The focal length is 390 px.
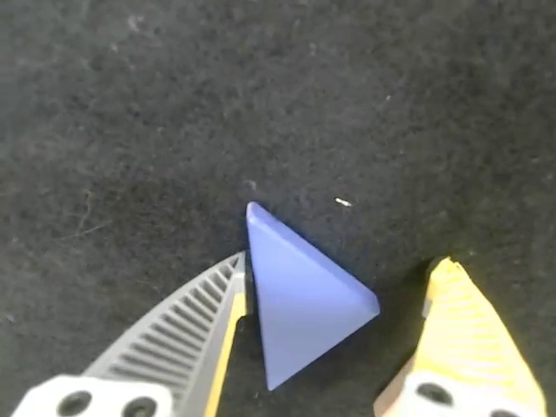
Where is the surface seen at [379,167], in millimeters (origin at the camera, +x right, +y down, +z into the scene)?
(28, -9, 99)

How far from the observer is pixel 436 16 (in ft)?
0.275

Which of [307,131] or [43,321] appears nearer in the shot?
[307,131]

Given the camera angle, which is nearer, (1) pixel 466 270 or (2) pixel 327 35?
(2) pixel 327 35

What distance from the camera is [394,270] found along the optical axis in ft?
0.369

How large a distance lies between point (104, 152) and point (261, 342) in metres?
0.075

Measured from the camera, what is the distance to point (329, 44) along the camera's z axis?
0.087m

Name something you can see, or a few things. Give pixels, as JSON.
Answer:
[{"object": "dark blue triangle", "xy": [300, 299]}]

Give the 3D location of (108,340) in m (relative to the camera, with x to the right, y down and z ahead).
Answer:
(-0.052, 0.044, 0.128)

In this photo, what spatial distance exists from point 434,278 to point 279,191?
49 millimetres

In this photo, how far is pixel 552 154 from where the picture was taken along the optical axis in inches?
3.81

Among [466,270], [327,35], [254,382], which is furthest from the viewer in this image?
[254,382]

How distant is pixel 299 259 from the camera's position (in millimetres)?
105

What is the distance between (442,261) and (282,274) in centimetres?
4.5

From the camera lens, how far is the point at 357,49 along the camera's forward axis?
8.7 centimetres

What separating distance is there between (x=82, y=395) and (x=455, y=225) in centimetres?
9.5

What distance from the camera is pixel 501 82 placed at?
3.52 inches

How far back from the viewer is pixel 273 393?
0.452ft
